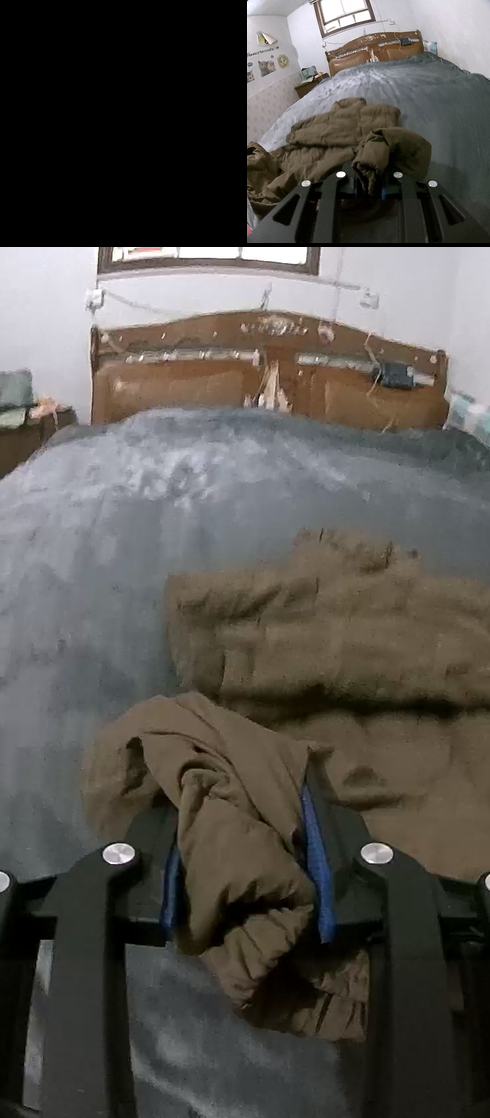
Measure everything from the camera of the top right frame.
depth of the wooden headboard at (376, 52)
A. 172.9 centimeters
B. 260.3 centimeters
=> A
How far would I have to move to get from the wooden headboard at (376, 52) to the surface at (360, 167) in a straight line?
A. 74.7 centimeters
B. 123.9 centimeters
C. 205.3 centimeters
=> C
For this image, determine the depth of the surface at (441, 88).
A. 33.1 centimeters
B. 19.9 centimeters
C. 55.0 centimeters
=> C
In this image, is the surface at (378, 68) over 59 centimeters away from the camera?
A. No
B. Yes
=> B
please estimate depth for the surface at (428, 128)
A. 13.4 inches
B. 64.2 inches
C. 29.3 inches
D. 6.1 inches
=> A
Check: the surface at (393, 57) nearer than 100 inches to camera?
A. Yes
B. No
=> A
